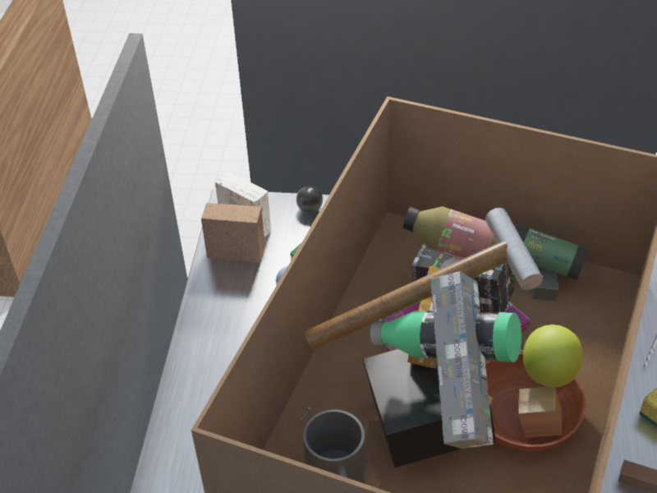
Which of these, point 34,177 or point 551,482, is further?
point 34,177

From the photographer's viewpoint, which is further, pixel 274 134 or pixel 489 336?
pixel 274 134

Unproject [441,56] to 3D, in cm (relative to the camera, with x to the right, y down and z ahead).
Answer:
(20.1, -33.8, 175.8)

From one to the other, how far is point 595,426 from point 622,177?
33.4 cm

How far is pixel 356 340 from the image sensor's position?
1.363 metres

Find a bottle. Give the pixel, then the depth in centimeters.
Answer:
(553,252), 137.8 centimeters

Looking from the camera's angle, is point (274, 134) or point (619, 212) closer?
point (619, 212)

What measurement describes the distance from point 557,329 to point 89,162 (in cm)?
60.7

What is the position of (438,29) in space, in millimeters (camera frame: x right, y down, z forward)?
(192, -377, 1720)

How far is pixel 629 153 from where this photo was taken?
1299mm

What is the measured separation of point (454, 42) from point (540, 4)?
0.161 meters

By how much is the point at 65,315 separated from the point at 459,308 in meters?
0.458

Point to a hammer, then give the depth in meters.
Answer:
(422, 287), 1.158 meters

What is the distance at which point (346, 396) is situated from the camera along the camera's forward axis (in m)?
1.296

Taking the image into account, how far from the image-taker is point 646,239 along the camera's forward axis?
138.6 centimetres

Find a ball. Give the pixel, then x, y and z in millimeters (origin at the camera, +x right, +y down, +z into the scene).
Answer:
(309, 200), at (-30, -71, 1520)

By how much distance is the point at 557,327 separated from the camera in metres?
1.208

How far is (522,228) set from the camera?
139.7 cm

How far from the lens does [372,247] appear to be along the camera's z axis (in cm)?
148.9

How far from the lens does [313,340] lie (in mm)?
1170
